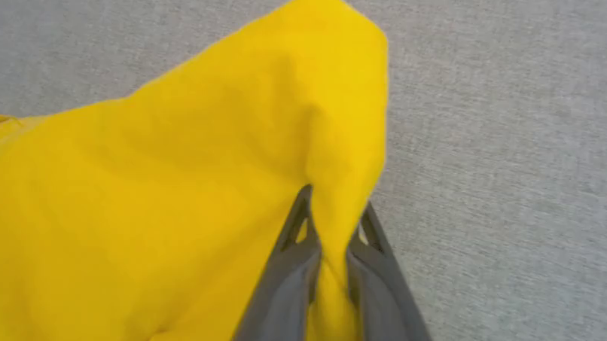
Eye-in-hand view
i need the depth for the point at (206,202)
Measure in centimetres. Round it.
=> About 12 centimetres from the camera.
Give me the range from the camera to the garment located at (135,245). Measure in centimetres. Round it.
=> Roughly 12 centimetres.
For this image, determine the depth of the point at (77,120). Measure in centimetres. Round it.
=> About 13 centimetres from the camera.
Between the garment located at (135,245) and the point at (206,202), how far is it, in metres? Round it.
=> roughly 0.03 metres
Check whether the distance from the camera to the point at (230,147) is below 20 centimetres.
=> yes
